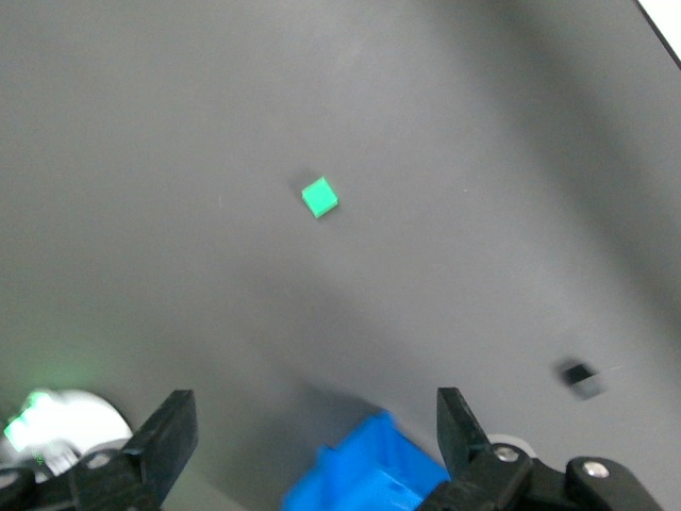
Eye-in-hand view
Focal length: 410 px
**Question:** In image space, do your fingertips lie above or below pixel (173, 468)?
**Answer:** above

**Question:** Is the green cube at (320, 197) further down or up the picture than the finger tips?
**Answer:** up

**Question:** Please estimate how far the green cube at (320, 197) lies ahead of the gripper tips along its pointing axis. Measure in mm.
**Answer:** 401 millimetres

